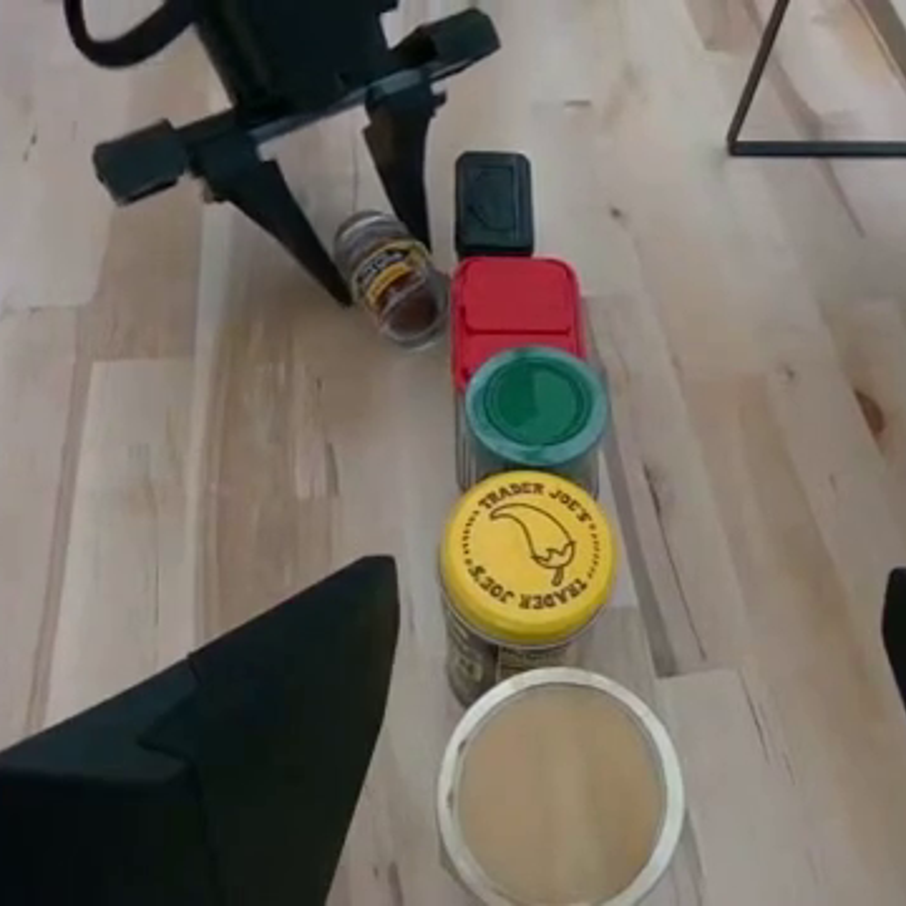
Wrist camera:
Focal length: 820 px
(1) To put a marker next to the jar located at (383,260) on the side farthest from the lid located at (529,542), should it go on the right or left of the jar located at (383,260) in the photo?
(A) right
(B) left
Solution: (B) left
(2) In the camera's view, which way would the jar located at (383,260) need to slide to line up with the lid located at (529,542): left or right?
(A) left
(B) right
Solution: (B) right
